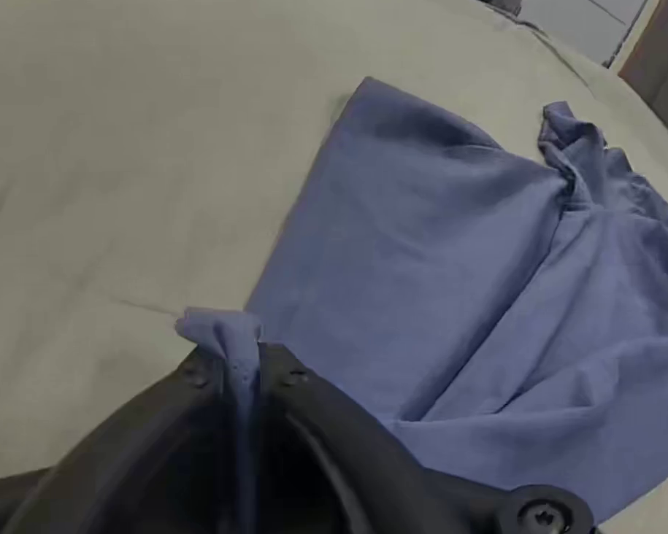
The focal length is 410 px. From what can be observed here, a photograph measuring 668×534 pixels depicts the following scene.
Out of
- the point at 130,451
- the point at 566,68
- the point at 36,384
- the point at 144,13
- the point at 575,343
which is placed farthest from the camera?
the point at 566,68

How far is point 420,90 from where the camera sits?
36.3cm

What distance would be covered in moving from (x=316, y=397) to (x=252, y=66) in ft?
0.89

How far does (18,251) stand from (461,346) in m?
0.21

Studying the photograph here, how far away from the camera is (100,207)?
170 millimetres

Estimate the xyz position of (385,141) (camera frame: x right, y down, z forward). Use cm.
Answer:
(3.7, -8.4, 27.4)

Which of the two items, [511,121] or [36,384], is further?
[511,121]

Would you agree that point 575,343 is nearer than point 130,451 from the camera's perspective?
No

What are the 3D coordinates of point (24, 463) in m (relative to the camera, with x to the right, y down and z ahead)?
(-0.097, 0.074, 0.106)

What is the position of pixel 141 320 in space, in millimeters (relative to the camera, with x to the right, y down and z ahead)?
(-74, 24, 153)

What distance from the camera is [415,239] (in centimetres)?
23.4

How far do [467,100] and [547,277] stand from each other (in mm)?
220

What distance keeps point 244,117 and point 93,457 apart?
0.736ft

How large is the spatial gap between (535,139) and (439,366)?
315 mm

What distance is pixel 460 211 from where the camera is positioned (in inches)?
10.31

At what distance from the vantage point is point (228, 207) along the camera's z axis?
20.1cm

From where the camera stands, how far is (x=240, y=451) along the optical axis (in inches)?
3.80

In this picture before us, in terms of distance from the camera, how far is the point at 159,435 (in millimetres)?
74

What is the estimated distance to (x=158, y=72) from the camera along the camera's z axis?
240 mm

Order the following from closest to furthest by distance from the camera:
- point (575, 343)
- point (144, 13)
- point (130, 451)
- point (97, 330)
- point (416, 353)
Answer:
point (130, 451), point (97, 330), point (416, 353), point (575, 343), point (144, 13)

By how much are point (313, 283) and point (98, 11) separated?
290 millimetres

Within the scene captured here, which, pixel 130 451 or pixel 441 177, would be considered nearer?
pixel 130 451

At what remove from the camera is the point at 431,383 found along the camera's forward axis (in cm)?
18.9
